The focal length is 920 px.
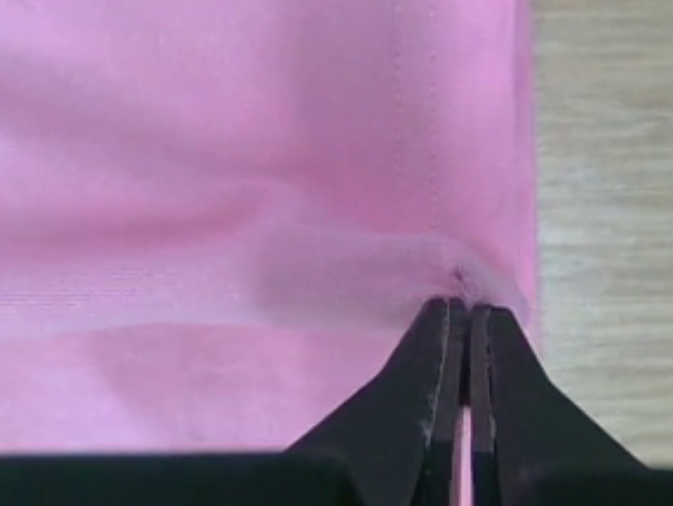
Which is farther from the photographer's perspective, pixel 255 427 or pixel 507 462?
pixel 255 427

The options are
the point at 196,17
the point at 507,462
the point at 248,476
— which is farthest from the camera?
the point at 196,17

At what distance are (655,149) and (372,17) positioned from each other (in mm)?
64

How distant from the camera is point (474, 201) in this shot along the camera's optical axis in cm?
17.4

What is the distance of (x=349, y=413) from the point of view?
99mm

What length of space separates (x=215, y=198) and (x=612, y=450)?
106 millimetres

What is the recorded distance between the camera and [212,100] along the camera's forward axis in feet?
0.56

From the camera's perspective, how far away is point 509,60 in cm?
16.7

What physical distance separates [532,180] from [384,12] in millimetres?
45

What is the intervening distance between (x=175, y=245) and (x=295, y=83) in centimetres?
3.8

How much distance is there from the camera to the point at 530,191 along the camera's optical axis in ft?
0.59

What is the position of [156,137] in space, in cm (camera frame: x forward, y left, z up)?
(17.2, 3.2, 2.1)

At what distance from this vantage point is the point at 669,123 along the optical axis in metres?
0.18

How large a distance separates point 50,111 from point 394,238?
65 millimetres

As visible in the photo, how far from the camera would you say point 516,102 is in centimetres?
17.2

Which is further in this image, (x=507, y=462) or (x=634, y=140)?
(x=634, y=140)

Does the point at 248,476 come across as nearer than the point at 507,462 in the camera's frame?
Yes

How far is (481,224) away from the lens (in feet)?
0.58

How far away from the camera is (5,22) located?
166 millimetres

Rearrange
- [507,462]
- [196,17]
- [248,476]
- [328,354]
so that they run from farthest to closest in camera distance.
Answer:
[328,354] → [196,17] → [507,462] → [248,476]

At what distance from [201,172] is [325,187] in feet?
0.07

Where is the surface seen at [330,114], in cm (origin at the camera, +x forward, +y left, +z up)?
(17.1, 0.1, 2.6)

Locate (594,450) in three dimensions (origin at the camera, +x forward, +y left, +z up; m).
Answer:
(0.085, -0.024, -0.019)
